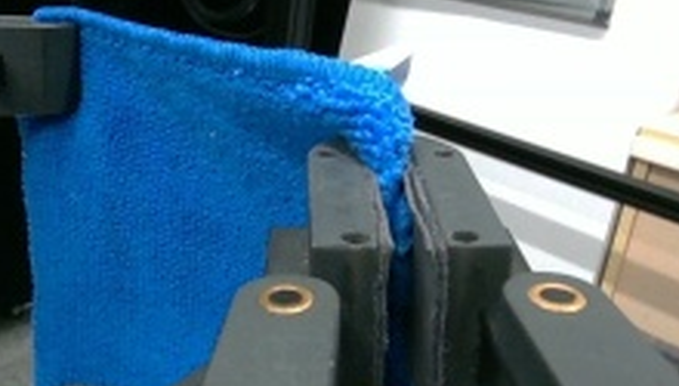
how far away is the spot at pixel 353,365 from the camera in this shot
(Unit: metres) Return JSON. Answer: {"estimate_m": 0.08}
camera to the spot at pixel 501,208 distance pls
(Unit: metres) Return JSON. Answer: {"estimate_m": 1.53}
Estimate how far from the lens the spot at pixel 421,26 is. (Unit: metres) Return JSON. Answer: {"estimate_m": 1.57}
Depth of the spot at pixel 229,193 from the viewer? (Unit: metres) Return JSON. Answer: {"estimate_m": 0.16}
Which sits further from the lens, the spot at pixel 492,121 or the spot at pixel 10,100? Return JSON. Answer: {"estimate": "spot at pixel 492,121"}
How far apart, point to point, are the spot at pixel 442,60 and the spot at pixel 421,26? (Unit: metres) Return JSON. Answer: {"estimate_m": 0.10}
